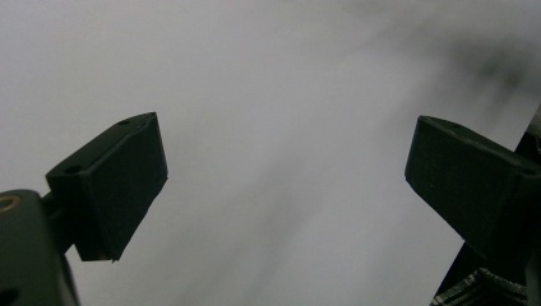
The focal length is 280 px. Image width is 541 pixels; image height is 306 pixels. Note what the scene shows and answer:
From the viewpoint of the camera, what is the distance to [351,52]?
277 millimetres

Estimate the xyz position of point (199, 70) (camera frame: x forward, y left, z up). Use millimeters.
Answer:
(240, 62, 72)

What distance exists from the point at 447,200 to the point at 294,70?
0.197m

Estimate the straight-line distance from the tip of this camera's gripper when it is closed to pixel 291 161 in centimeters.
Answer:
9.4

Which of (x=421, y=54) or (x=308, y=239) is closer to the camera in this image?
(x=308, y=239)

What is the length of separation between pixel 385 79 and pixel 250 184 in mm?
169

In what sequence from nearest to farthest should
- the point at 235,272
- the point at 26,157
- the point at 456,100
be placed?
the point at 235,272 < the point at 26,157 < the point at 456,100

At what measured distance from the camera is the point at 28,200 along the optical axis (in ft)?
0.200

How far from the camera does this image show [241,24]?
0.281 meters

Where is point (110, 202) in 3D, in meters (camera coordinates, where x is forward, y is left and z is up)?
(0.067, 0.039, -0.012)

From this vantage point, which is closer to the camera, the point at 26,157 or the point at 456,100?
the point at 26,157

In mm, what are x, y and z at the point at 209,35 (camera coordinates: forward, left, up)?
(267, 59, 115)

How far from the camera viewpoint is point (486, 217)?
0.224 ft

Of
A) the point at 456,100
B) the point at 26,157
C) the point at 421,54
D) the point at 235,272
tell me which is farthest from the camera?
the point at 421,54

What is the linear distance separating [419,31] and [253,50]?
19.6 cm

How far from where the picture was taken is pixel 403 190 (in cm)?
19.8

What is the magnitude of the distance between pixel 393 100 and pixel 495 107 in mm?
101

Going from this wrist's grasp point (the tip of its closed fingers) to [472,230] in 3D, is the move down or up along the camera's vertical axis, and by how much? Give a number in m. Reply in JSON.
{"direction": "down", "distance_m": 0.025}

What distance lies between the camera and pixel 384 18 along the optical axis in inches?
12.53

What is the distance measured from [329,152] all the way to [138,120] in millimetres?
151

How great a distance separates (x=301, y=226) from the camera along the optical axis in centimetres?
17.6

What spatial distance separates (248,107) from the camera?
22.3cm

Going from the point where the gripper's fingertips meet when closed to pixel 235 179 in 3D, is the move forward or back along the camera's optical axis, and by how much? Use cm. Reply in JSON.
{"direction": "forward", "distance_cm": 8.1}

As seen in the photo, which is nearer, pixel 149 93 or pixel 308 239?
pixel 308 239

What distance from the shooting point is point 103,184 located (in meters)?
0.065

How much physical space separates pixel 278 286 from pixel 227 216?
0.051 metres

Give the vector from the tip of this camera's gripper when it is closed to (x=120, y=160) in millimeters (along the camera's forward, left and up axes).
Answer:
(-36, 44, -6)
